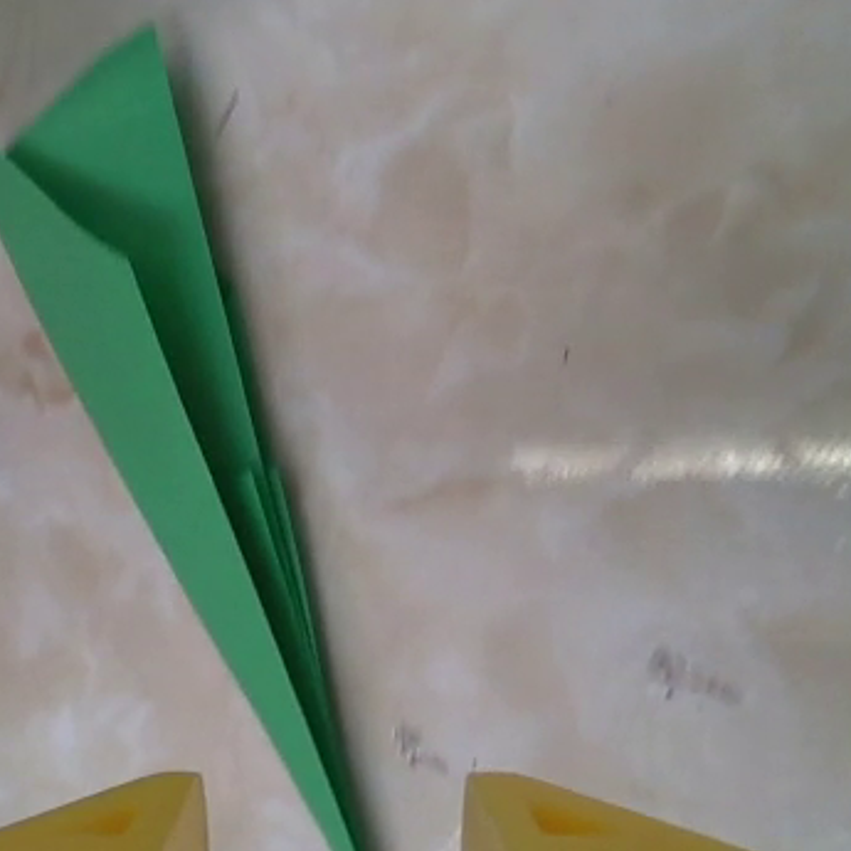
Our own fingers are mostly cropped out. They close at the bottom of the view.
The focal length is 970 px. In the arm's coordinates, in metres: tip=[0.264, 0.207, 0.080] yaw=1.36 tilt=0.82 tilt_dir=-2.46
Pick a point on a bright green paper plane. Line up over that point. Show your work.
Bright green paper plane: at (92, 205)
Spot straight below the gripper: (635, 689)
Gap right in the image: about -0.122 m
Gap up in the image: about 0.096 m
Image right, in the arm's axes = (cos(yaw), sin(yaw)) = (cos(1.36), sin(1.36)) = (0.209, 0.978)
Image up, in the arm's axes = (-sin(yaw), cos(yaw)) = (-0.978, 0.209)
Move = gap right * image right + gap up * image up = -0.122 * (0.209, 0.978) + 0.096 * (-0.978, 0.209) = (-0.119, -0.099) m
Goal = tip + move = (0.264, 0.207) + (-0.119, -0.099) = (0.145, 0.108) m
Length of the move = sqrt((-0.119)^2 + (-0.099)^2) = 0.155 m
Lined up before the move (within 0.02 m)? 0.155 >= 0.02, so no
